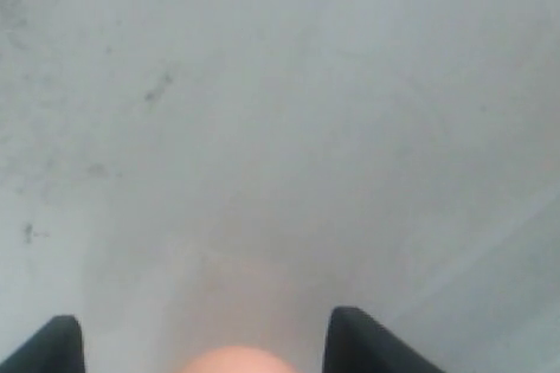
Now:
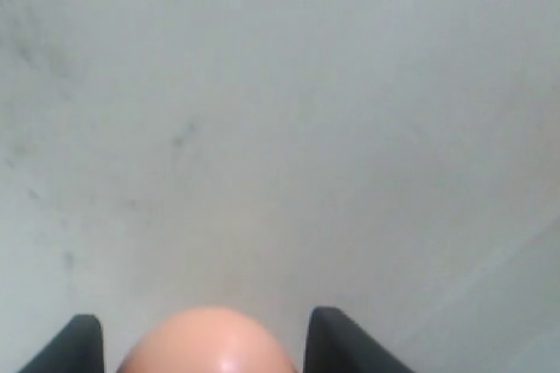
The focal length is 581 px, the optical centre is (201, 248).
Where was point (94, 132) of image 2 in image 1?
[55, 79]
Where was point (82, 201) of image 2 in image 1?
[45, 161]
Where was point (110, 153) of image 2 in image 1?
[75, 104]
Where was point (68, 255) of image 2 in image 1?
[32, 222]
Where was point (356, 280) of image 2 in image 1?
[356, 245]
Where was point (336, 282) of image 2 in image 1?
[334, 248]
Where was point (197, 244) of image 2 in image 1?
[177, 208]
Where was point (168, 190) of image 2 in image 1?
[143, 146]
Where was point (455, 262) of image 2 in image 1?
[466, 223]
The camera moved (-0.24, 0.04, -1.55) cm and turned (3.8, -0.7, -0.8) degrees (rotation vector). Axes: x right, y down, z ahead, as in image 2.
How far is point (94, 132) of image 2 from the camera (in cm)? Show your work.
Same point in image 1: (55, 79)
Lens distortion: small
Without the rotation = (55, 79) rotated by (-3.8, 0.7, 0.8) degrees = (67, 119)
Disparity in x = 67 - 94 = -27 px
Pixels from centre = 67 - 201 = -134 px
Depth = (focal length × move right - pixels from centre × move ahead) / disparity = (581 × (-0.24) - (-134) × (-1.55)) / (-27) = (-139.44 - 207.7) / (-27) = -347.14 / (-27) = 12.9 cm
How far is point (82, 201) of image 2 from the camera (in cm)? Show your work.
Same point in image 1: (45, 161)
Lens distortion: small
Without the rotation = (45, 161) rotated by (-3.8, 0.7, 0.8) degrees = (55, 198)
Disparity in x = 55 - 82 = -27 px
Pixels from centre = 55 - 201 = -146 px
Depth = (focal length × move right - pixels from centre × move ahead) / disparity = (581 × (-0.24) - (-146) × (-1.55)) / (-27) = (-139.44 - 226.3) / (-27) = -365.74 / (-27) = 13.5 cm
